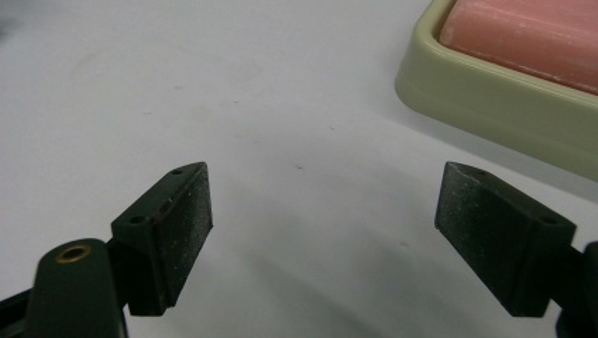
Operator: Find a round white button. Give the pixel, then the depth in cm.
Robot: I can't find the round white button in this picture.
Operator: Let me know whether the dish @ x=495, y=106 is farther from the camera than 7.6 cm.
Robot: Yes
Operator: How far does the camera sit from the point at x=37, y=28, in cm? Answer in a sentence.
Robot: The range from the camera to the point at x=37, y=28 is 21.1 cm.
